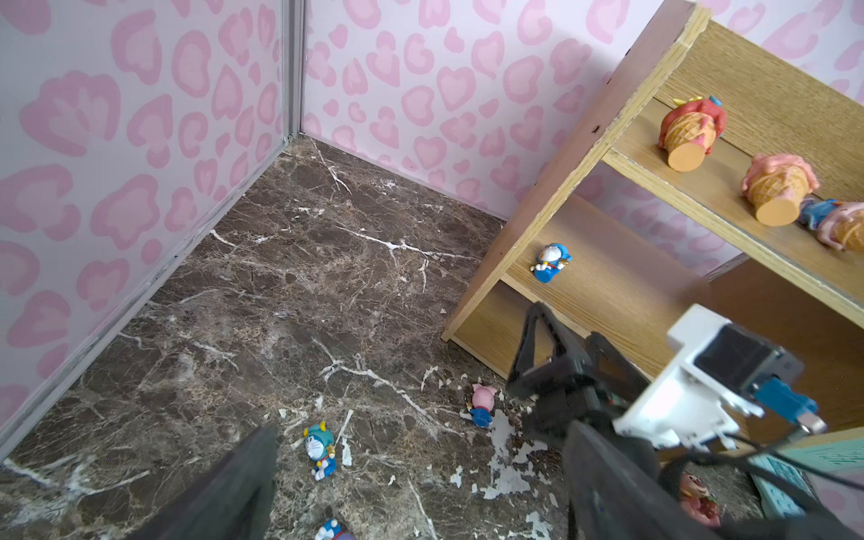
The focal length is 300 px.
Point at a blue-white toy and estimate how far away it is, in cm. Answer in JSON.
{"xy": [553, 257], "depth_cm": 34.4}
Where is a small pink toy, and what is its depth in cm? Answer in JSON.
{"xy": [484, 392], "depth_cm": 41.3}
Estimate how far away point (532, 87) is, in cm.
55.0
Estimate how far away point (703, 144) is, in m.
0.226
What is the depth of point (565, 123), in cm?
58.1
